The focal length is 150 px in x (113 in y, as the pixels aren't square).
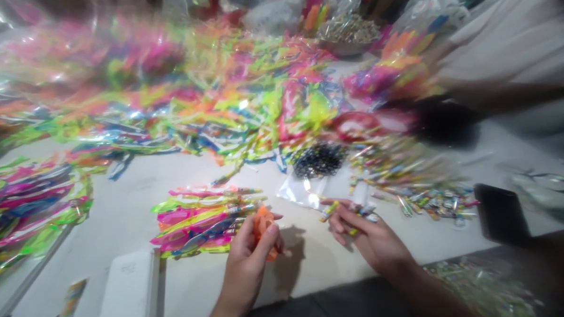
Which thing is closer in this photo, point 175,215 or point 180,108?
point 175,215

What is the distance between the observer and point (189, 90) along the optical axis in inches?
22.18

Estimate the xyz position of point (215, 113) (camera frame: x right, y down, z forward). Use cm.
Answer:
(-21.1, -18.7, 46.8)

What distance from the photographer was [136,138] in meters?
0.426

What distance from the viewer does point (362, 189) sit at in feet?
1.231

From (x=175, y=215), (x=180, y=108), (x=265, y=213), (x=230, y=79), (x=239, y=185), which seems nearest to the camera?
(x=265, y=213)

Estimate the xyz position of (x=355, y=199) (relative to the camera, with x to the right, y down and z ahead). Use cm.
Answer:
(17.5, 13.0, 36.4)

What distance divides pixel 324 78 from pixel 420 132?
1.504 ft

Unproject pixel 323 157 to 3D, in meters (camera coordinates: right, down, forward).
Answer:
(0.109, -0.004, 0.401)

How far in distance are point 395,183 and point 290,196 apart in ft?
0.846

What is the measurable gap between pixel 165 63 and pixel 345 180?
86.6 cm

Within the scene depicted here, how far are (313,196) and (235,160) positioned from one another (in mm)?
238

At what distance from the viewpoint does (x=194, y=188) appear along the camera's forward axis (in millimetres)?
342

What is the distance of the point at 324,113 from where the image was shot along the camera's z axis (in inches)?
17.43

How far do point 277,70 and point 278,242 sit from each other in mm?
791

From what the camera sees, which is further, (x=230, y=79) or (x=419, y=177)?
(x=230, y=79)

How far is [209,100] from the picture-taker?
521mm

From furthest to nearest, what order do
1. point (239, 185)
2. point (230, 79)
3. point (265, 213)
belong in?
point (230, 79) > point (239, 185) > point (265, 213)

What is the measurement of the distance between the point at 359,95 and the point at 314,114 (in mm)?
314

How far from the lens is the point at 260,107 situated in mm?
473

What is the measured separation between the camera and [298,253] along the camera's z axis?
11.11 inches

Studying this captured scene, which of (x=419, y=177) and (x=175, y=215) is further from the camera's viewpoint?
(x=419, y=177)

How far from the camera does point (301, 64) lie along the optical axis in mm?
659
